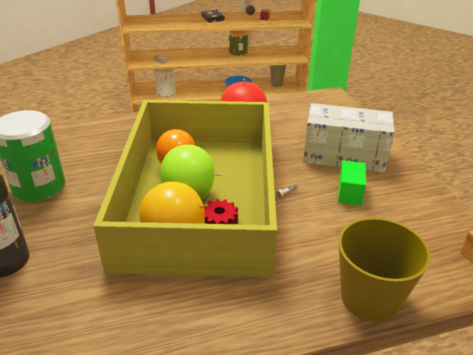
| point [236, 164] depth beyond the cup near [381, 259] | 20 cm |
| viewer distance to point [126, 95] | 254 cm |
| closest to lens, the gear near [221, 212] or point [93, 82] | The gear near [221, 212] |
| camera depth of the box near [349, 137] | 71 cm |
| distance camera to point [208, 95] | 216 cm |
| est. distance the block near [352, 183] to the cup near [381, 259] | 14 cm |
